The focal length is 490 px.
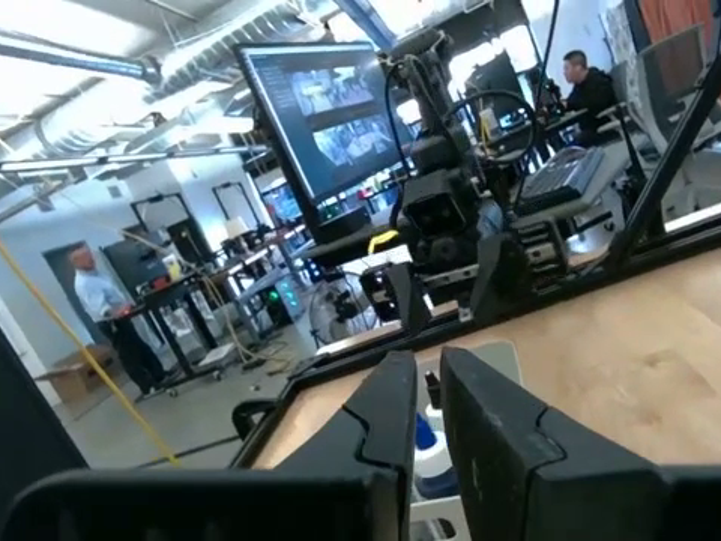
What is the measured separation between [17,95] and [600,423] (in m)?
4.708

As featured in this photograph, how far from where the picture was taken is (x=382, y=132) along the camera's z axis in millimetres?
1524

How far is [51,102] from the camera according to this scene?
13.656 ft

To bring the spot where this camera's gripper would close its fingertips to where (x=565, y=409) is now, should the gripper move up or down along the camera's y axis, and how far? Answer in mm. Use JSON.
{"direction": "down", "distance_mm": 104}

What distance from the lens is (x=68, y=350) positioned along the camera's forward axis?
191.44 inches

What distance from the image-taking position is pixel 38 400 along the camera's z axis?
2096 millimetres

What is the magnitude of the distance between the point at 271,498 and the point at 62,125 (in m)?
5.018

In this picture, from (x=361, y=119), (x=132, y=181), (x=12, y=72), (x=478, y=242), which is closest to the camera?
(x=478, y=242)

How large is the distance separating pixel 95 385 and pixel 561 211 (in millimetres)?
5310

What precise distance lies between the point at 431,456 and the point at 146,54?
14.992ft

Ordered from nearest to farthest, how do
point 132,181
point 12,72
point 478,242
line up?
point 478,242
point 12,72
point 132,181

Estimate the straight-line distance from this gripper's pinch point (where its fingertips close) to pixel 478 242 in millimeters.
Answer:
302

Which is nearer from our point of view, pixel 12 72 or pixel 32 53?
pixel 32 53

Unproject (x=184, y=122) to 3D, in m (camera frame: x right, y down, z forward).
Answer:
(-1.749, -1.471, 4.905)

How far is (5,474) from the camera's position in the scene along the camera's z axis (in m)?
1.896

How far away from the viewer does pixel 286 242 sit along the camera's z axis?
192.40 inches

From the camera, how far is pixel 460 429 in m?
0.088

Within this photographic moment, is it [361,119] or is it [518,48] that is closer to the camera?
[361,119]

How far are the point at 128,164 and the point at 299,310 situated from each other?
7.421 feet

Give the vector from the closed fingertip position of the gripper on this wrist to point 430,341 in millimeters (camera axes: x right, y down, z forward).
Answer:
(87, 82, 589)

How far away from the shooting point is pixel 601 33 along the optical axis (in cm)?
419.3

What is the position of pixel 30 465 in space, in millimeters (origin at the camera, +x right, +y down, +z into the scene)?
(-1327, 784, 1983)

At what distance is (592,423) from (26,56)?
12.389 feet

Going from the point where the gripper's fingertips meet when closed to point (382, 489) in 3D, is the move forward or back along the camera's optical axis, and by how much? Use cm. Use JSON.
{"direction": "back", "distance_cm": 6.6}

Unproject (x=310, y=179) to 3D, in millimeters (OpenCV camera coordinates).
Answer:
(-124, -226, 1222)

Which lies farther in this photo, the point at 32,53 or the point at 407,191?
the point at 32,53

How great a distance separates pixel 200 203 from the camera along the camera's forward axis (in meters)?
5.002
